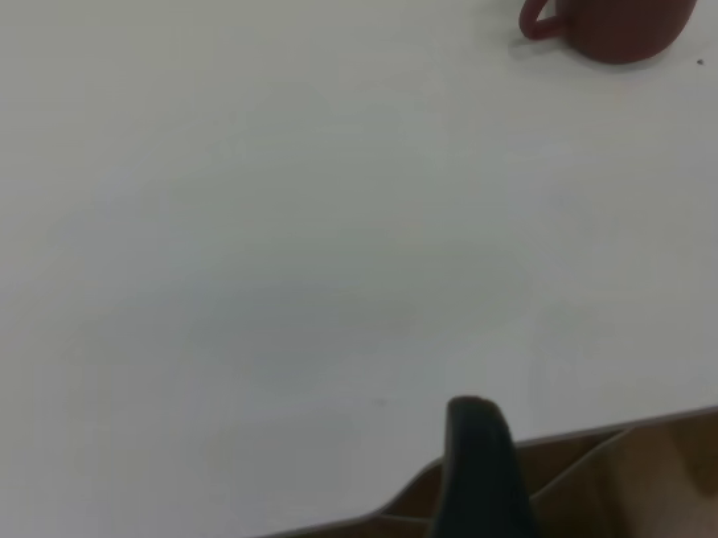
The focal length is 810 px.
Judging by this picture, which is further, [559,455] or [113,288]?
[559,455]

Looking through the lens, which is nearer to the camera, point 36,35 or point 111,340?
point 111,340

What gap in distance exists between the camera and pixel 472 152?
0.55 metres

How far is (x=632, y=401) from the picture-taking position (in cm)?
48.2

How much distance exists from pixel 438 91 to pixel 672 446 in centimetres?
88.1

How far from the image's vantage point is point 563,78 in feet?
1.91

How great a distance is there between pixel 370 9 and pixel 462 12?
0.07 meters

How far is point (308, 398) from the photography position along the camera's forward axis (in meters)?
0.47

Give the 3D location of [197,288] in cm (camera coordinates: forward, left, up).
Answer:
(50.2, 10.0, -1.2)

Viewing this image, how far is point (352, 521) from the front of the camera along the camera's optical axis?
449 millimetres

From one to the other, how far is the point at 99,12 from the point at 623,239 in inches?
15.82

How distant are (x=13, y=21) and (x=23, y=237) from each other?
0.584ft

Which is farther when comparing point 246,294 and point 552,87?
point 552,87

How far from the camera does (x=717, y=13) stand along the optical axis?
61.1cm

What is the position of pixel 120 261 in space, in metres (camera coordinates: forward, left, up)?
(0.508, 0.149, 0.005)

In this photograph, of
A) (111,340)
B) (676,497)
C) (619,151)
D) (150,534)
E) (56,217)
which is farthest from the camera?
(676,497)

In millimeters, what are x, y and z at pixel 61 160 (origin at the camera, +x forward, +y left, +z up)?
(537, 197, 72)

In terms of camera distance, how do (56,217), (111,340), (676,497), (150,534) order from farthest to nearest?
(676,497) > (56,217) > (111,340) > (150,534)

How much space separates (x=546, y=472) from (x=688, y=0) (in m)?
0.84

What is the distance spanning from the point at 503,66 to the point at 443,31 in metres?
0.05

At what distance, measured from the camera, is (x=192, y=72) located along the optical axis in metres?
0.57

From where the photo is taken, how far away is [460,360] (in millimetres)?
488

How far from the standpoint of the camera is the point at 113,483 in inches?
17.74
